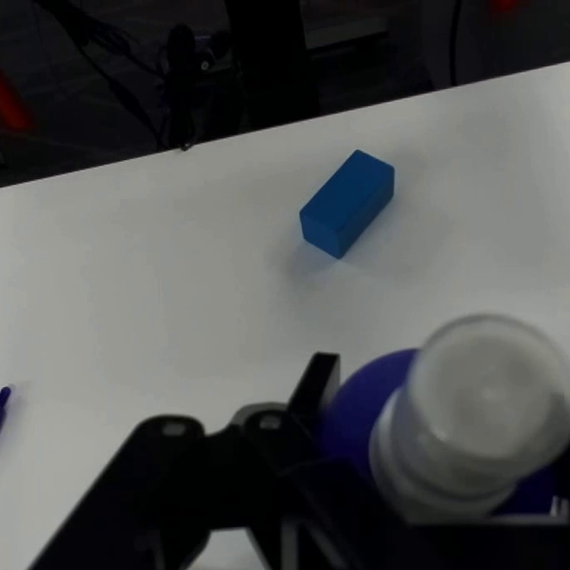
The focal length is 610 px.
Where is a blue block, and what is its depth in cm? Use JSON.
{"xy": [345, 203], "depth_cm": 36.9}
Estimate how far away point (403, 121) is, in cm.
43.1
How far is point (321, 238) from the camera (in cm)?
37.9
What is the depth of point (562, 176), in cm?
38.9
